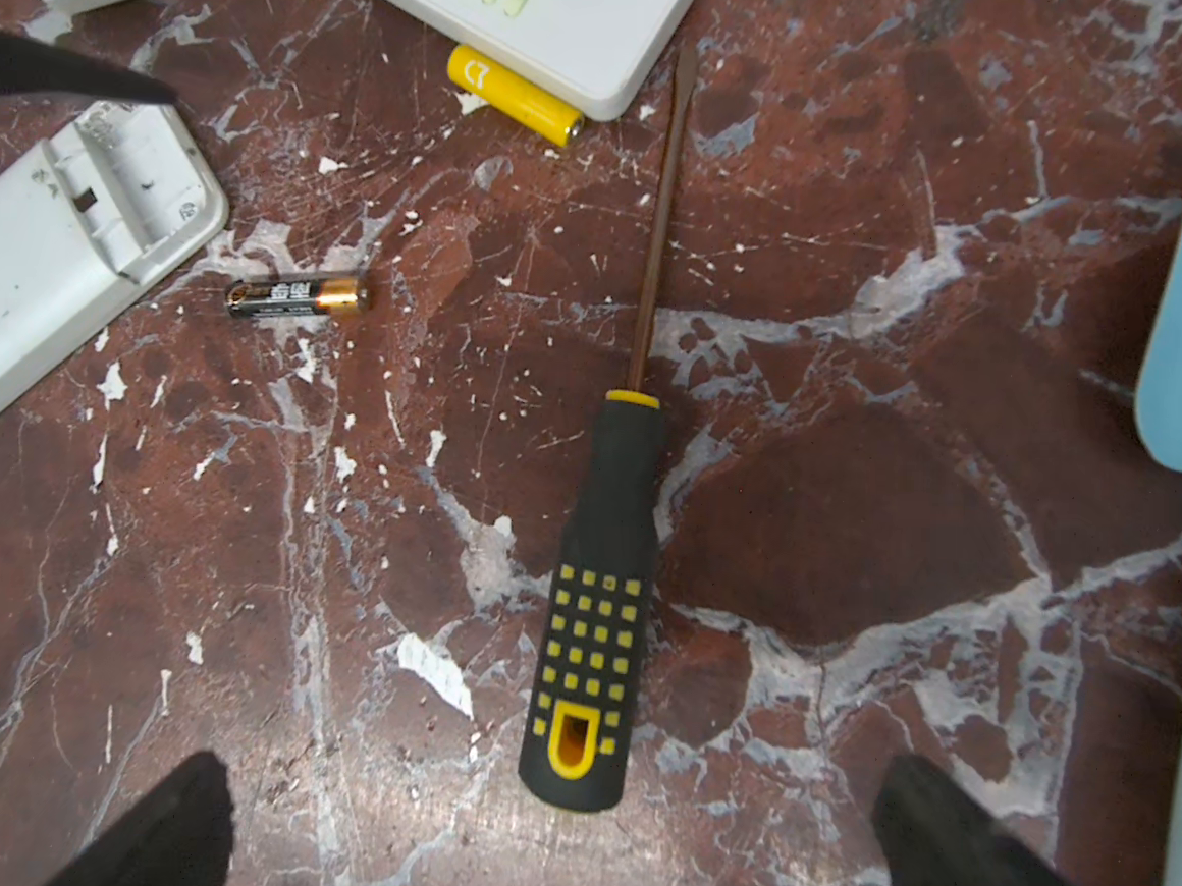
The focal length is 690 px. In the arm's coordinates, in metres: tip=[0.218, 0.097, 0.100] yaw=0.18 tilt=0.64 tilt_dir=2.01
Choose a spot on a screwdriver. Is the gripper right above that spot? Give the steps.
Screwdriver: at (582, 686)
Going straight down, the gripper lands at: (592, 671)
Offset right in the image ≈ -0.003 m
Offset up in the image ≈ -0.004 m
Image right, in the arm's axes = (cos(yaw), sin(yaw)) = (cos(0.18), sin(0.18)) = (0.984, 0.179)
Image up, in the arm's axes = (-sin(yaw), cos(yaw)) = (-0.179, 0.984)
Move = offset right × image right + offset up × image up = -0.003 × (0.984, 0.179) + (-0.004) × (-0.179, 0.984) = (-0.002, -0.004) m
Target = tip + move = (0.218, 0.097) + (-0.002, -0.004) = (0.216, 0.093) m
Length of the move = √((-0.002)² + (-0.004)²) = 0.004 m
Lined up (within 0.02 m)? 0.004 < 0.02, so yes
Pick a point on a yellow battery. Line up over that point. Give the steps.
Yellow battery: at (480, 75)
Going straight down, the gripper lands at: (592, 671)
Offset right in the image ≈ -0.033 m
Offset up in the image ≈ 0.152 m
Image right, in the arm's axes = (cos(yaw), sin(yaw)) = (cos(0.18), sin(0.18)) = (0.984, 0.179)
Image up, in the arm's axes = (-sin(yaw), cos(yaw)) = (-0.179, 0.984)
Move = offset right × image right + offset up × image up = -0.033 × (0.984, 0.179) + 0.152 × (-0.179, 0.984) = (-0.060, 0.144) m
Target = tip + move = (0.218, 0.097) + (-0.060, 0.144) = (0.158, 0.241) m
Length of the move = √((-0.060)² + 0.144²) = 0.156 m
Already lined up (within 0.02 m)? 0.156 ≥ 0.02, so no
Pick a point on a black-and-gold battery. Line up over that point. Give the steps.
Black-and-gold battery: at (289, 296)
Going straight down, the gripper lands at: (592, 671)
Offset right in the image ≈ -0.090 m
Offset up in the image ≈ 0.093 m
Image right, in the arm's axes = (cos(yaw), sin(yaw)) = (cos(0.18), sin(0.18)) = (0.984, 0.179)
Image up, in the arm's axes = (-sin(yaw), cos(yaw)) = (-0.179, 0.984)
Move = offset right × image right + offset up × image up = -0.090 × (0.984, 0.179) + 0.093 × (-0.179, 0.984) = (-0.105, 0.075) m
Target = tip + move = (0.218, 0.097) + (-0.105, 0.075) = (0.113, 0.172) m
Length of the move = √((-0.105)² + 0.075²) = 0.129 m
Already lined up (within 0.02 m)? 0.129 ≥ 0.02, so no
